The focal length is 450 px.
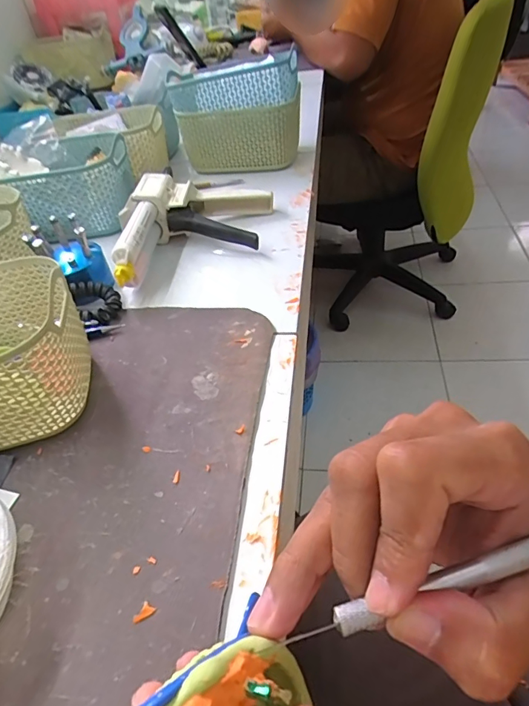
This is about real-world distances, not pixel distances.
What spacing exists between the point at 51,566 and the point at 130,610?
55 mm

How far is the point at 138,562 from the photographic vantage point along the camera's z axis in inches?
9.38

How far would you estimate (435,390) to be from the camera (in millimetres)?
1329

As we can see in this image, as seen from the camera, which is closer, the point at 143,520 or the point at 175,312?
the point at 143,520

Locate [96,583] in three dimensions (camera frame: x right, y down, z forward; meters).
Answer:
(-0.088, 0.120, 0.232)

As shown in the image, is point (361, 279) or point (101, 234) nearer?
point (101, 234)

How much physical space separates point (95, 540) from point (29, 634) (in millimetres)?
50

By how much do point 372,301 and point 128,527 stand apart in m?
1.36

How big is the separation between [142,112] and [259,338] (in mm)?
430

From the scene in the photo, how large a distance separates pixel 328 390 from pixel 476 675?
3.903 ft

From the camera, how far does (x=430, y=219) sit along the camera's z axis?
203.5cm

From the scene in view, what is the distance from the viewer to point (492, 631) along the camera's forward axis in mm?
122

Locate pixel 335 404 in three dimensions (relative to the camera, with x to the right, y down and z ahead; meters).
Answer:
(0.203, 0.146, 1.270)

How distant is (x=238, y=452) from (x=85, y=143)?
46.9cm

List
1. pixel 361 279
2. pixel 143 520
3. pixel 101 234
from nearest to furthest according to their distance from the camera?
pixel 143 520
pixel 101 234
pixel 361 279

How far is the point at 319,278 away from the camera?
158.2 cm

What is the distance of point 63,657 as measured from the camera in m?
0.21

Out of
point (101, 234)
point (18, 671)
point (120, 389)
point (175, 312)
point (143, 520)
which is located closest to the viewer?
point (18, 671)

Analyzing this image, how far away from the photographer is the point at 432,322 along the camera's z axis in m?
1.48

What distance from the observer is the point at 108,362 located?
0.36 m

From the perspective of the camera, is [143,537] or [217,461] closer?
[143,537]

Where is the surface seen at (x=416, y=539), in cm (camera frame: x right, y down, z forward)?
(4.2, 5.2, 12.4)

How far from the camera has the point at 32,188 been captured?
0.47 m
